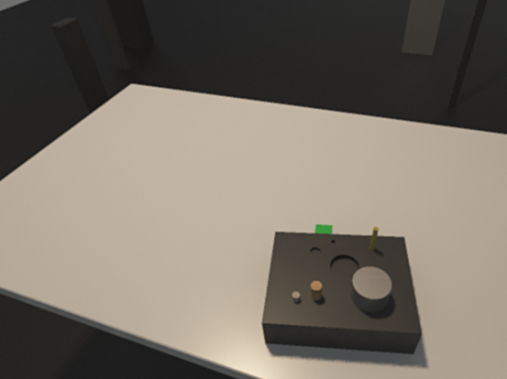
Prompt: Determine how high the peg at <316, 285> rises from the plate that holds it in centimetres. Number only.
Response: 2.5

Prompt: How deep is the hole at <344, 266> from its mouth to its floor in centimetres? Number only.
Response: 0.8

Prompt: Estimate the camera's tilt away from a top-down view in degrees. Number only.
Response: 49

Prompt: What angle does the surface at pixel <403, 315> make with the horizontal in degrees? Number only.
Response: 0

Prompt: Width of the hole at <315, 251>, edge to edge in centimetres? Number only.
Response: 1.6

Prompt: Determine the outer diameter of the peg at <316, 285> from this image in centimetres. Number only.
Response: 1.5

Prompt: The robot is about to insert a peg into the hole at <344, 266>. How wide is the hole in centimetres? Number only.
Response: 4.3

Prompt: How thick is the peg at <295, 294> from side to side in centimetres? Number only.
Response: 1.0

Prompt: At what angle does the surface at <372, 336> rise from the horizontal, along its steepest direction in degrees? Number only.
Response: 90

